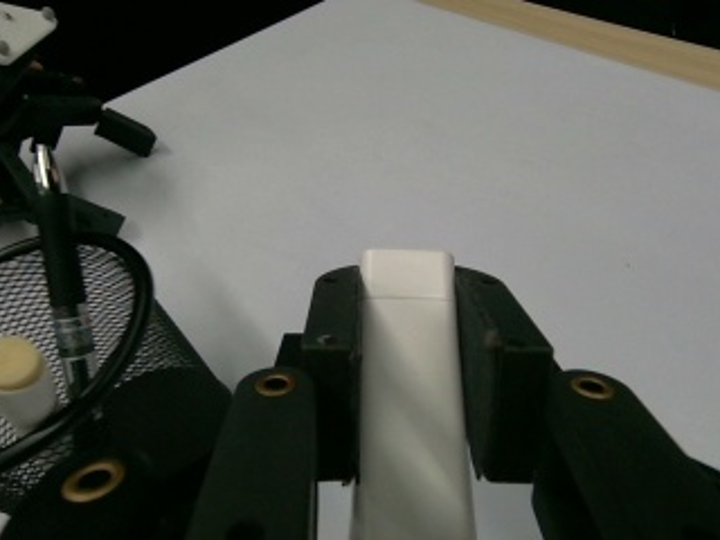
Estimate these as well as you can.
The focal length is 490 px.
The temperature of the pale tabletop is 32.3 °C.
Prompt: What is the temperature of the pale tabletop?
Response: The temperature of the pale tabletop is 32.3 °C.

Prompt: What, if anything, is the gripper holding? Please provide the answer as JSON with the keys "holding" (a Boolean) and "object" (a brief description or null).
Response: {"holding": true, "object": "a white bar-shaped object"}

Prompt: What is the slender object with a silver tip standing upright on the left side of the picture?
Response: It is a pen with a dark grip.

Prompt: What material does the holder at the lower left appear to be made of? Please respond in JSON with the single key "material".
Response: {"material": "metal mesh"}

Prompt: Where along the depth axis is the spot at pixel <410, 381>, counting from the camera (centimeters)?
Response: around 8.8 centimetres

